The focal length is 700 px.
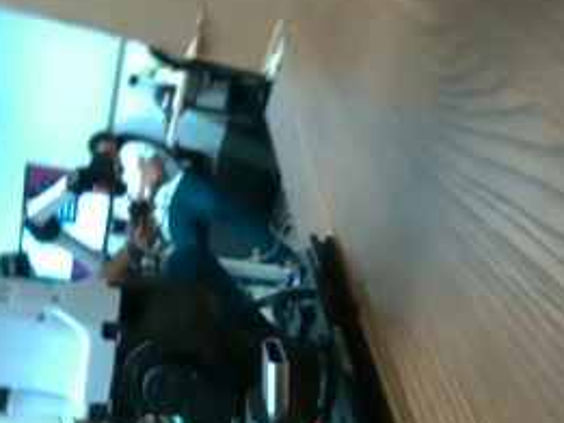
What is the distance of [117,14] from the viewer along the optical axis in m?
0.906

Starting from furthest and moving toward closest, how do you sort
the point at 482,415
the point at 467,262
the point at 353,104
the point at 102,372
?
the point at 353,104, the point at 102,372, the point at 467,262, the point at 482,415

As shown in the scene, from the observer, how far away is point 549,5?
1.106 ft

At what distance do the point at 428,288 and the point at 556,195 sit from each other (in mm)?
118

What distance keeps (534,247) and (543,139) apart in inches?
1.99

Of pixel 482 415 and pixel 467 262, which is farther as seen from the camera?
pixel 467 262

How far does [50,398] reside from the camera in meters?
0.407

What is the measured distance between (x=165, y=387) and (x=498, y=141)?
0.740 ft

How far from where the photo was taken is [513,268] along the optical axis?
0.327 meters

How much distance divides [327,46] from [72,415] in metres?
0.441

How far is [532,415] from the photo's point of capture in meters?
0.293

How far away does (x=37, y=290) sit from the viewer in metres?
0.418

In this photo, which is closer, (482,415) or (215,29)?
(482,415)

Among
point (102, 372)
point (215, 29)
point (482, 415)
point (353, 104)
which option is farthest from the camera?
point (215, 29)

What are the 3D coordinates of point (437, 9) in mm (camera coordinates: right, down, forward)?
(101, -130, 462)

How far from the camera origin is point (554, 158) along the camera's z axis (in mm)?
313

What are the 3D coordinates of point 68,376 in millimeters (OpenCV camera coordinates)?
(-123, 96, 401)

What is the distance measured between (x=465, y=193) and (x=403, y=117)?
0.387ft

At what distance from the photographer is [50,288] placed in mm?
424

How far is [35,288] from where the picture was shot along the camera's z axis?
420 millimetres

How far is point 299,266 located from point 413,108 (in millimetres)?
176

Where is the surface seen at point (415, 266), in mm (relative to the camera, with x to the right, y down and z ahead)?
(82, 34, 428)
